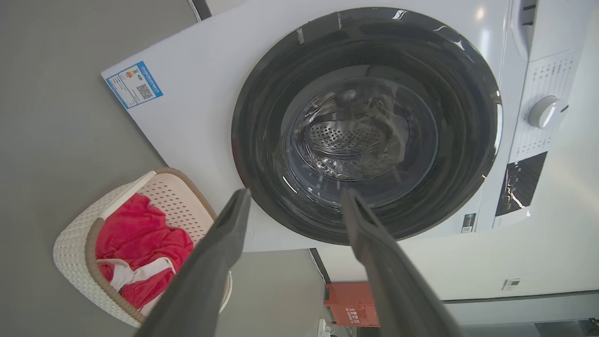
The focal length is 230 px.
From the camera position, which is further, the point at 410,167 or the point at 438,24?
the point at 410,167

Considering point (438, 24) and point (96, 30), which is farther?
point (96, 30)

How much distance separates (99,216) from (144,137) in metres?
0.306

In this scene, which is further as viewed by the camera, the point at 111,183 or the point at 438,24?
the point at 111,183

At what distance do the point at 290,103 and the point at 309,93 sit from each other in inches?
1.72

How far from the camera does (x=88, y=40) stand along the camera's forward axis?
49.2 centimetres

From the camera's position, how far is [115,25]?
56.3cm

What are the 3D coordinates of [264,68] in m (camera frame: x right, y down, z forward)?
(-0.065, -0.209, 0.437)

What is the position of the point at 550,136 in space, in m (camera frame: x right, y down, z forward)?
(0.572, -0.091, 0.488)

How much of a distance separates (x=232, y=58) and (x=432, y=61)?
1.232ft

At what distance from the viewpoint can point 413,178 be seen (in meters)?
0.528

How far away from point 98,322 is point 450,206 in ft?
2.560

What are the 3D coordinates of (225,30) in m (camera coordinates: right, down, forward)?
(-0.138, -0.278, 0.426)

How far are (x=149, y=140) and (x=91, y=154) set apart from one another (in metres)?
0.143

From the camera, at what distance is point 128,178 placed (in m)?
0.538

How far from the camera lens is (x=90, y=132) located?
0.474 metres

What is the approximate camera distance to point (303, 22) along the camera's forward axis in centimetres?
39.9

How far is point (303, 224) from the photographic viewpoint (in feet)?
1.978

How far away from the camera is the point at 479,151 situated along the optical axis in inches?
17.55

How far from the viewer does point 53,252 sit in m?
0.385

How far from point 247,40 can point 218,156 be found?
0.917 feet
